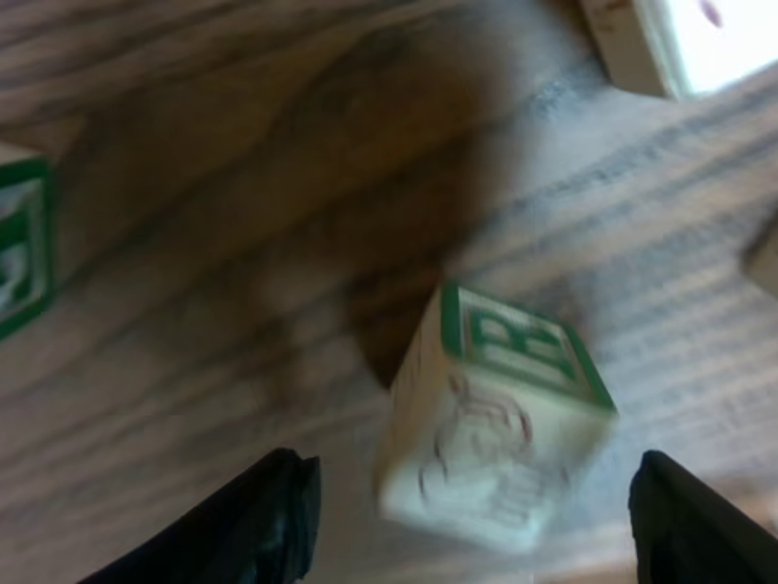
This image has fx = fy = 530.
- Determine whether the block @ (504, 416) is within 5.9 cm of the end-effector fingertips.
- yes
